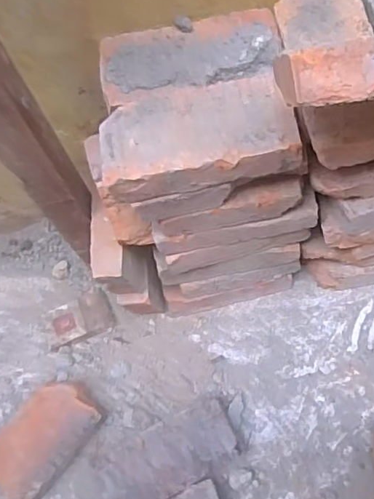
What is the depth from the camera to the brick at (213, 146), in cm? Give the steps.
Edges: (99, 154), (296, 119)
True span across the view: about 19.5 cm
Apparent span = sqrt((296 - 99)^2 + (154 - 119)^2) = 200 px
Focal length: about 540 px
Distance from the camera = focal length * true span / apparent span = 540 * 19.5 / 200 = 52.6 cm
